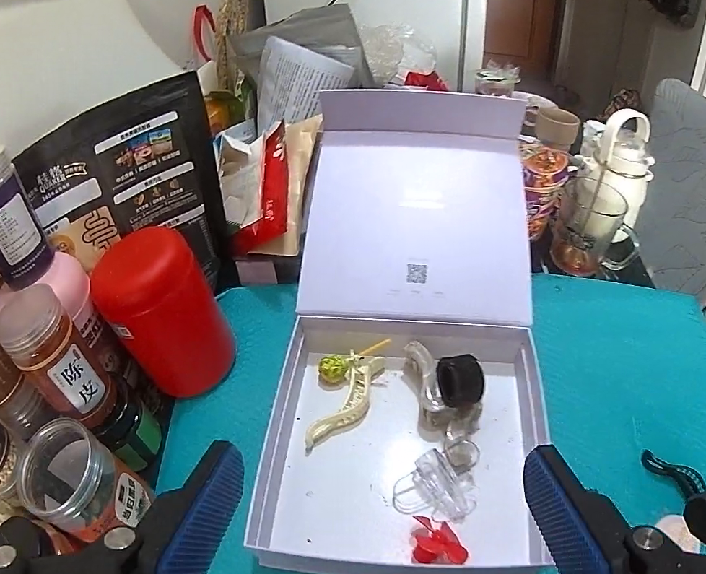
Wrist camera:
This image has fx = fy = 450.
Of the two, the green-yellow clip at (333, 371) and the open white box at (266, 490), which one is farther back?
green-yellow clip
closer to camera: the red flower clip at (439, 548) or the black pouch at (129, 180)?
red flower clip
Is the surface at (390, 565) set back farther from the camera than the red canister at (162, 310)? (yes/no)
no
Okay, the surface at (29, 453) versus the surface at (34, 118): which one's closer to the camera?
surface at (29, 453)
From where the camera is, is the surface at (145, 355) the more distant one compared to the surface at (310, 22)? (yes/no)
no
What's the depth of the surface at (583, 372) in this frame, in mm? Digits only.
404
Based on this photo, what's the distance between the red flower clip at (439, 548) and the red canister at (162, 310), in mm? Digits only.
288
